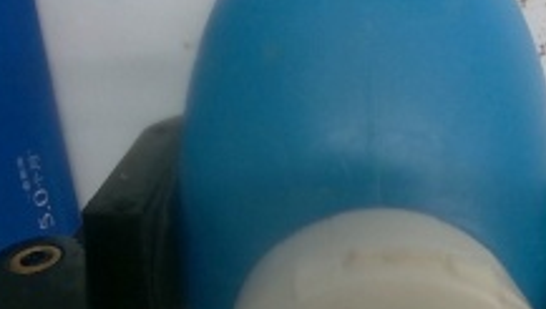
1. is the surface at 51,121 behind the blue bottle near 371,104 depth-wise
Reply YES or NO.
YES
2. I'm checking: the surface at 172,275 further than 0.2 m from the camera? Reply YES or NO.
NO
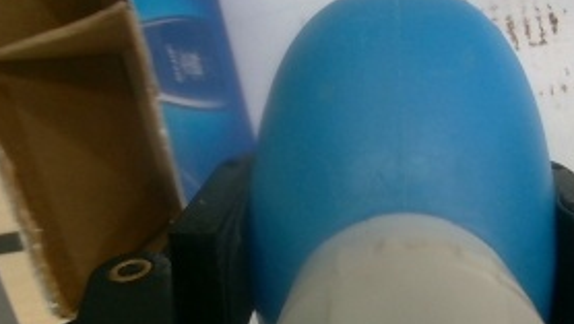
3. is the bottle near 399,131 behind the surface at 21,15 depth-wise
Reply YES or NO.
NO
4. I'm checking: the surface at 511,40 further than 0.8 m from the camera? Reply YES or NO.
NO
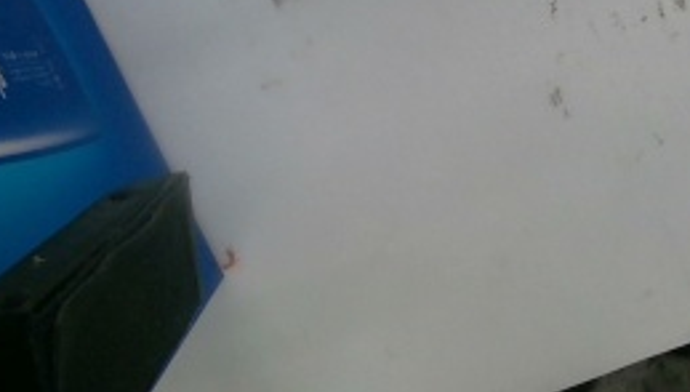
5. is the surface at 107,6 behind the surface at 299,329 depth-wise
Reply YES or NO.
NO
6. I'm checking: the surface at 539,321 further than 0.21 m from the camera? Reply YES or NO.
YES
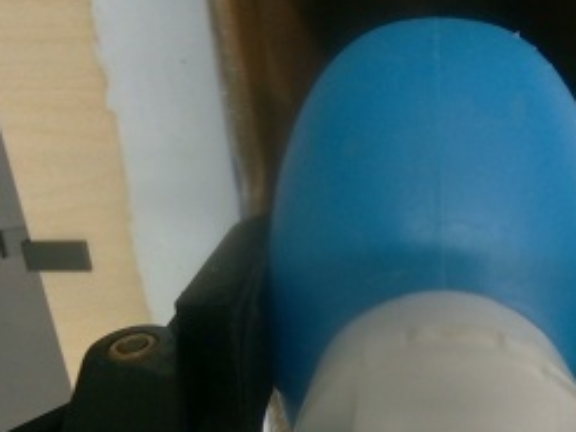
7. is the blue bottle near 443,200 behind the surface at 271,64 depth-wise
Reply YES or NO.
NO
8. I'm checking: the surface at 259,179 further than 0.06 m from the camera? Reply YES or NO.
YES
